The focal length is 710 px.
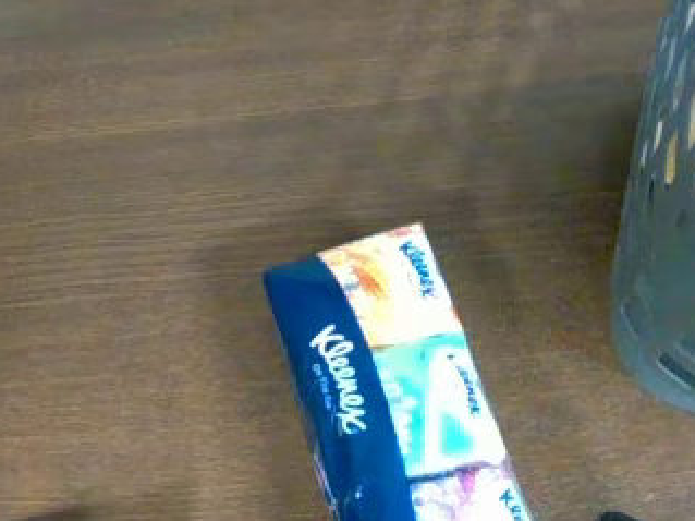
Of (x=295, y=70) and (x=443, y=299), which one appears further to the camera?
(x=295, y=70)

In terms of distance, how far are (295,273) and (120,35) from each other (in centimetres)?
23.7

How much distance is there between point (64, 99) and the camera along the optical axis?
0.421 meters

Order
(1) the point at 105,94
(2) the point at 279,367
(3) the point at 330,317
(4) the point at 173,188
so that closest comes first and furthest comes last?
(3) the point at 330,317 < (2) the point at 279,367 < (4) the point at 173,188 < (1) the point at 105,94

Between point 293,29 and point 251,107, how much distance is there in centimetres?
6.3

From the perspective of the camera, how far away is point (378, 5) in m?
0.452

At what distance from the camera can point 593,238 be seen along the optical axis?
14.78 inches

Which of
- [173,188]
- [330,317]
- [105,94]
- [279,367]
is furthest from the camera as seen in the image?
[105,94]

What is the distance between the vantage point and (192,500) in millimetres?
311

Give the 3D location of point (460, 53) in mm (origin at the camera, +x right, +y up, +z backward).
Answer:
(63, 119, -433)

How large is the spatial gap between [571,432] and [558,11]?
0.253 m

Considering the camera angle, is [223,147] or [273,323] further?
[223,147]

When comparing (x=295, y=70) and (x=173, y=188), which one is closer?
(x=173, y=188)

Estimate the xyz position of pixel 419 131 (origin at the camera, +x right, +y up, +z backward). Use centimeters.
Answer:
(3.8, 7.0, -40.7)

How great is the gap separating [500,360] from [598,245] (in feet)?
0.264

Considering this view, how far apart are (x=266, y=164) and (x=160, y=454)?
169 mm

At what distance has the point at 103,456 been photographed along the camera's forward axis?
32.0 centimetres

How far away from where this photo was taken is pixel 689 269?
0.775 ft

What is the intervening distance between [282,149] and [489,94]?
0.392 ft

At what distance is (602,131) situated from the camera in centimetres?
40.6

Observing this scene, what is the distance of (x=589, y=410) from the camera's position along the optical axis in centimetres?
33.4

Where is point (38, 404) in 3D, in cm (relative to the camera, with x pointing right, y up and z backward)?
(-15.4, -7.1, -33.1)

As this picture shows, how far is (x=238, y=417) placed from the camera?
330 millimetres
